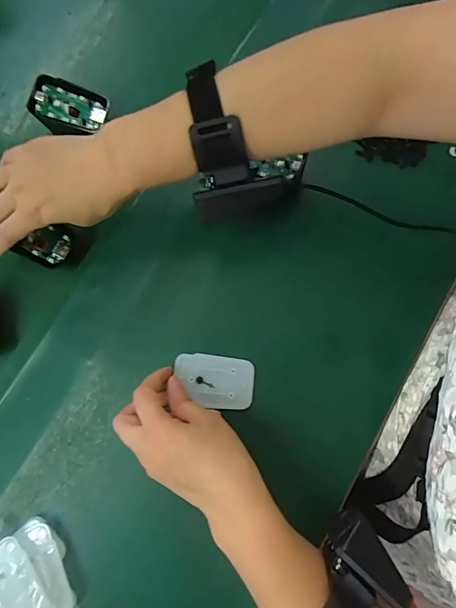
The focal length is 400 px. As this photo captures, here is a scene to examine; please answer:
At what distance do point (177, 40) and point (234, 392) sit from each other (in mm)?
1253

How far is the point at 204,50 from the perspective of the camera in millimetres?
1254

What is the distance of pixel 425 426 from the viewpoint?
12.78 inches

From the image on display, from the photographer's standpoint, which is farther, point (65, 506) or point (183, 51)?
point (183, 51)

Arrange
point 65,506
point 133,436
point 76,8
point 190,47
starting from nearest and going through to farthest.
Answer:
point 133,436
point 65,506
point 76,8
point 190,47

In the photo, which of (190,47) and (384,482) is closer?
(384,482)

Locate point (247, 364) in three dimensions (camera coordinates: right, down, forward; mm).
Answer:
(17, 54, 355)

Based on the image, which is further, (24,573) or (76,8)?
(76,8)

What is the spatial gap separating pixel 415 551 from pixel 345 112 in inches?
14.63

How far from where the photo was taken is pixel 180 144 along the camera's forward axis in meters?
0.27

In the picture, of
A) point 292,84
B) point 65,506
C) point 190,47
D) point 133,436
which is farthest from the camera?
point 190,47

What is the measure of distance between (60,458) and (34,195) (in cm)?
21.8

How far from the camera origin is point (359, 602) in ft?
0.88

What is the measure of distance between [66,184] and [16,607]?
315mm

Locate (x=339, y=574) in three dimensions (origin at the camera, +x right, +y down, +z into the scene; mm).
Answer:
(76, 184, 272)

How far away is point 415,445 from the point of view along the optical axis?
327 millimetres

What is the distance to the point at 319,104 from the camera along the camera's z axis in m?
0.25

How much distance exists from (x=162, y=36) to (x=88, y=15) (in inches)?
8.41

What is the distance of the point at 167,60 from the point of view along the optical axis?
4.195ft

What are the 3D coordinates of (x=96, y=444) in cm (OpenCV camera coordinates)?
(-11.4, 12.2, 34.6)

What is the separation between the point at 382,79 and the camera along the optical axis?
9.25 inches

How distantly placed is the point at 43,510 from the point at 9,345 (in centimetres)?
14.8

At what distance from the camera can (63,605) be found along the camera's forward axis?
1.009 ft
